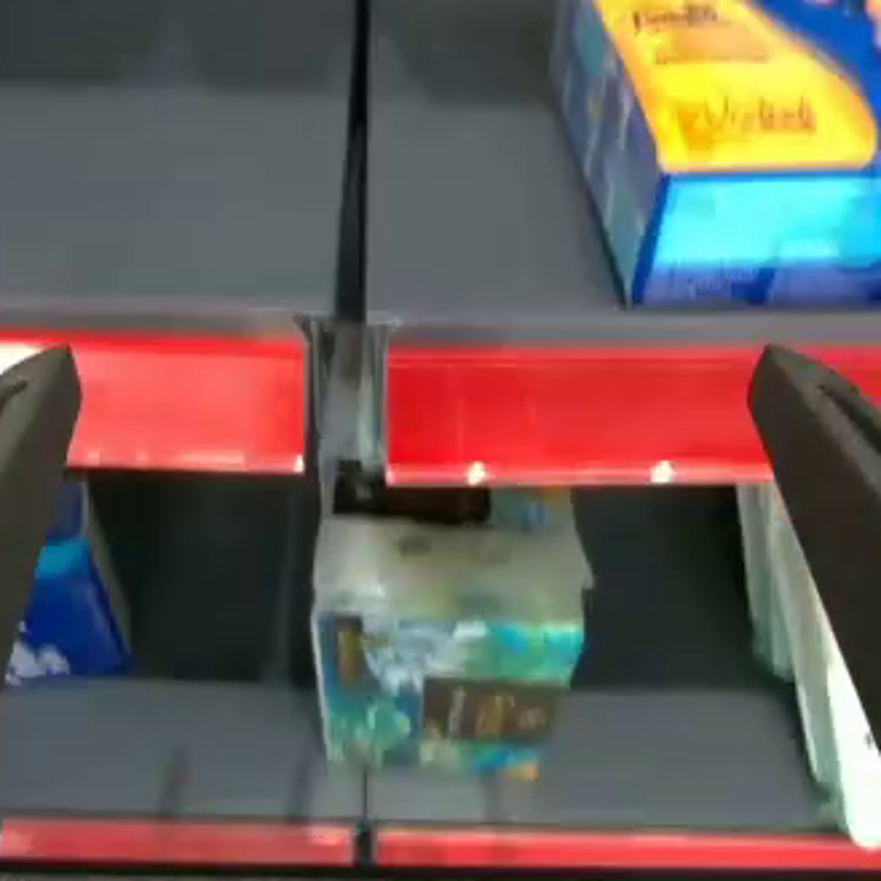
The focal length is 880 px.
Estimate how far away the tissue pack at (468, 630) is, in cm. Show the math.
Actual span ≈ 13.3 cm
Opposite edges: (311, 619), (581, 639)
Span in the image = √((581 - 311)² + (639 - 619)²) = 271 px
Depth = focal length · actual span / span in the image = 880 · 13.3 / 271 = 43.2 cm
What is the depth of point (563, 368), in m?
0.247
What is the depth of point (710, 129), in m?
0.227
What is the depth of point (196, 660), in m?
0.635
